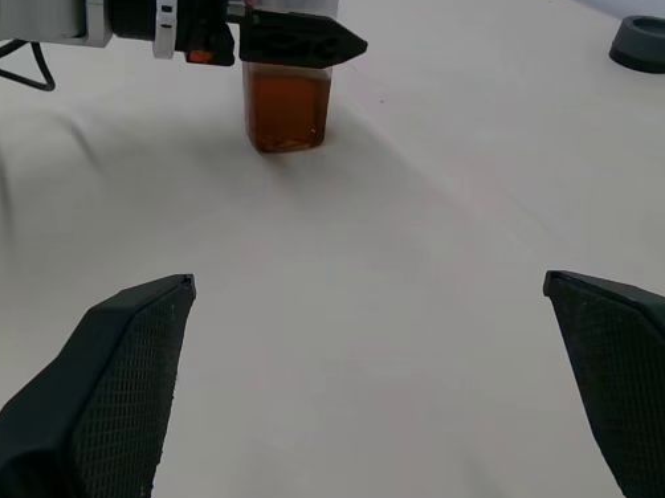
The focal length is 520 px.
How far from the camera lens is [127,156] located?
0.345 m

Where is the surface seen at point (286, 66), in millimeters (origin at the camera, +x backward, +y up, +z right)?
(-330, 116, -29)

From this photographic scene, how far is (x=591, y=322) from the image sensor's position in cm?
8.8

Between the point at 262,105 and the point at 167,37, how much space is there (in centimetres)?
7.4

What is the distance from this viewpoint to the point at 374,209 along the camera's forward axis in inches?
12.79

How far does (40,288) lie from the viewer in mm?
256

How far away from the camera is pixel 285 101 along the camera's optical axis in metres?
0.347

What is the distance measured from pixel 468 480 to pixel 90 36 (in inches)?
11.43

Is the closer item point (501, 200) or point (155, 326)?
point (155, 326)

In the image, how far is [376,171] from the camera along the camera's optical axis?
0.356 meters

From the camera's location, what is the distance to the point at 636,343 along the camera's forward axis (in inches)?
3.00

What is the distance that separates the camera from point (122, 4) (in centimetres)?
28.0

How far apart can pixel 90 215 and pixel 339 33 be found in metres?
0.183

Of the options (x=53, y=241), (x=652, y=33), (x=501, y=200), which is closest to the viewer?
(x=53, y=241)

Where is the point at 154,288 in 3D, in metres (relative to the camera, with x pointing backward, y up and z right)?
(-0.090, -0.007, -0.031)

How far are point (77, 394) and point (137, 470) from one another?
0.059 ft

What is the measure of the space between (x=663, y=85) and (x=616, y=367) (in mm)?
540

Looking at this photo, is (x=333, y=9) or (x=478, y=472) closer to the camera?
(x=478, y=472)

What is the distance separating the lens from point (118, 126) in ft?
1.221

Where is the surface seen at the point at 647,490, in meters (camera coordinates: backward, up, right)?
(-0.074, -0.034, 0.044)

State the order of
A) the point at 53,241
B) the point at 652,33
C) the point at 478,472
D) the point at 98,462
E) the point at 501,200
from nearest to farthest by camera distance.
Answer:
the point at 98,462 → the point at 478,472 → the point at 53,241 → the point at 501,200 → the point at 652,33

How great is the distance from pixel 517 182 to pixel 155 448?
328 mm
